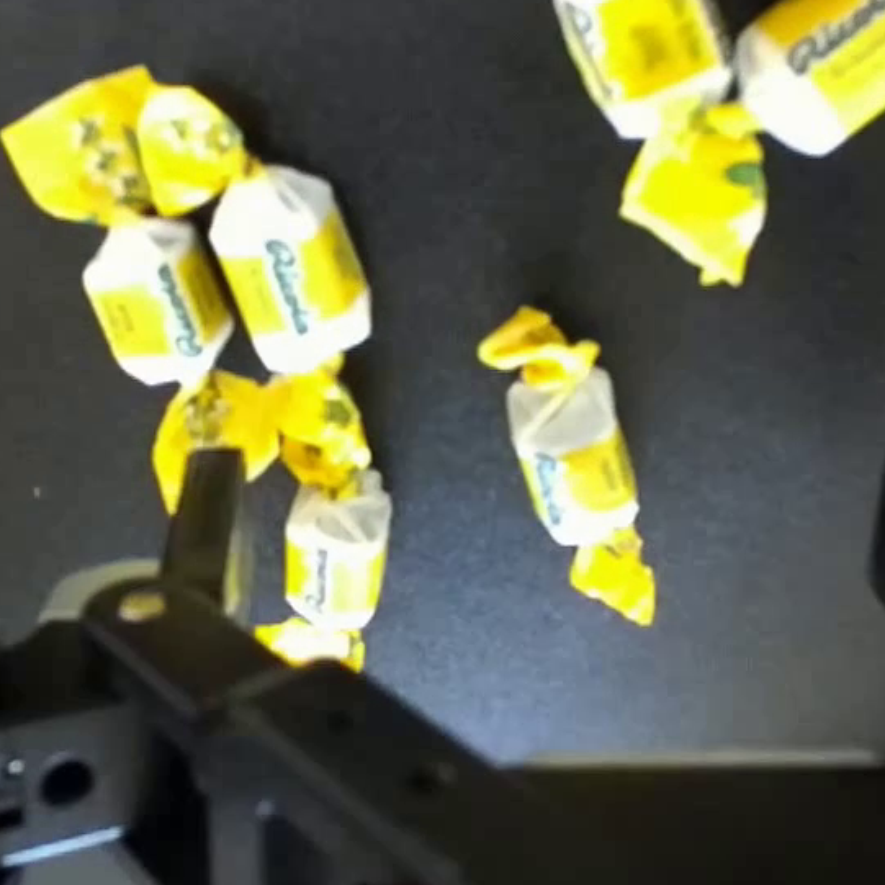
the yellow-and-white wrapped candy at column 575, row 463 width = 15 mm
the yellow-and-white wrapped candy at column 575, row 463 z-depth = 168 mm
